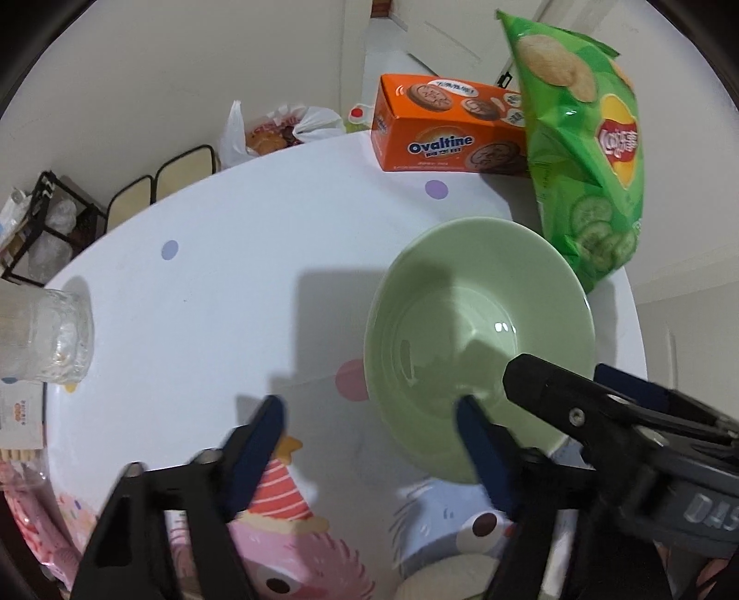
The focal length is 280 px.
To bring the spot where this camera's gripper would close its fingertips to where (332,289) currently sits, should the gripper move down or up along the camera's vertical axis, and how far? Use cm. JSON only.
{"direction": "up", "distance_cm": 5.5}

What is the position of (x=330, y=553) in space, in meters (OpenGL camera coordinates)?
(-0.028, -0.156, -0.146)

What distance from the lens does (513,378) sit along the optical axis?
9.2 cm

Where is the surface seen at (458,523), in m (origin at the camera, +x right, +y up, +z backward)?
(0.061, -0.138, -0.156)

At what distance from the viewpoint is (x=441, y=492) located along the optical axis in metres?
0.16

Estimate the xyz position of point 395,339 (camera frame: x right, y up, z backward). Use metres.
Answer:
(0.013, -0.008, -0.154)

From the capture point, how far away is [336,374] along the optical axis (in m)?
0.16

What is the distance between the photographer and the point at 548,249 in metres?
0.12

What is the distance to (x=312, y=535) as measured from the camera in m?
0.15

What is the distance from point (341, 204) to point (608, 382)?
0.21m

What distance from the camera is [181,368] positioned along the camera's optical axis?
15.1cm

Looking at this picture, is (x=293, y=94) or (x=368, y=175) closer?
(x=368, y=175)

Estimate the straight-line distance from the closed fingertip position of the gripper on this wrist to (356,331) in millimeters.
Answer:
46

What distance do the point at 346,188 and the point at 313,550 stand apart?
24.6 centimetres

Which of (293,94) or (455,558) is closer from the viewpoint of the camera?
(455,558)

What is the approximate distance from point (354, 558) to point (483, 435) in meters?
0.15

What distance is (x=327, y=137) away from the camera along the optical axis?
56.1 centimetres

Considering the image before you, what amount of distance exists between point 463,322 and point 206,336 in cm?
15.8

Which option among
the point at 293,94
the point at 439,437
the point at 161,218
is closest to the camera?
the point at 439,437

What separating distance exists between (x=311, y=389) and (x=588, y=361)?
5.99 inches

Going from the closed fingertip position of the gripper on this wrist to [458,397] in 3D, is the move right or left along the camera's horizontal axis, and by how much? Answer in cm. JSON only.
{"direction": "right", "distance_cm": 5.2}

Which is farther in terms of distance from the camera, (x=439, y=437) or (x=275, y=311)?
(x=275, y=311)

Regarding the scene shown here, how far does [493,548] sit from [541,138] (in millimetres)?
276

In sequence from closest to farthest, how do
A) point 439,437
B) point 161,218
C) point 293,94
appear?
point 439,437, point 161,218, point 293,94

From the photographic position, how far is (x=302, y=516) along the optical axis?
14.9cm

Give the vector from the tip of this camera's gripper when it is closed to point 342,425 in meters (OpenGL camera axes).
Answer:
(-0.016, -0.024, -0.027)

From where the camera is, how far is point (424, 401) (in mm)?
156
